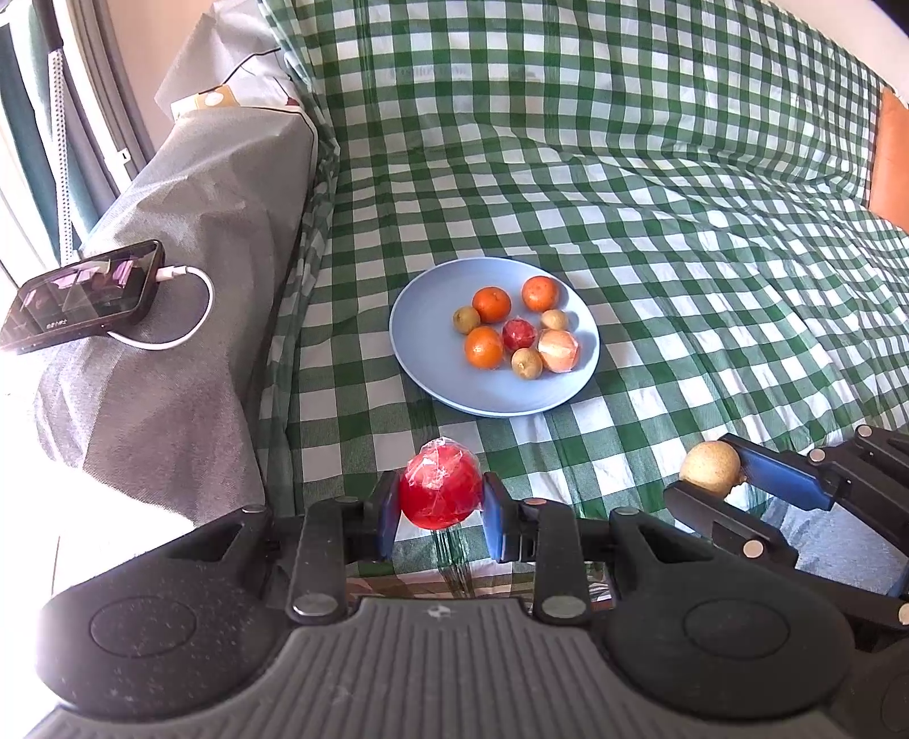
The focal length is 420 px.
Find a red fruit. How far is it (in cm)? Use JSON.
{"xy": [440, 488], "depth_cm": 13.4}
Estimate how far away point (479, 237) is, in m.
0.508
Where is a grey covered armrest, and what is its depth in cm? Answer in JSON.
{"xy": [156, 424], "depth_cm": 21.3}
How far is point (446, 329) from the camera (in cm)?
40.8
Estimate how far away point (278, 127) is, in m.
0.415
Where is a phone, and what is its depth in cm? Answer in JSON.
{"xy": [102, 293], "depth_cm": 21.7}
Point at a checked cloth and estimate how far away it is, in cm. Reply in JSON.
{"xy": [674, 157], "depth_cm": 63.9}
